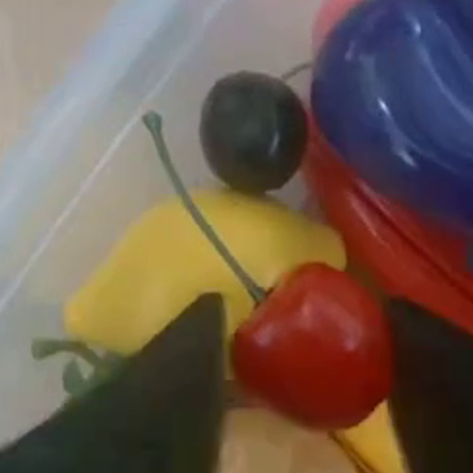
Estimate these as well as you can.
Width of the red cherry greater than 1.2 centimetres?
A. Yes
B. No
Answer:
A.
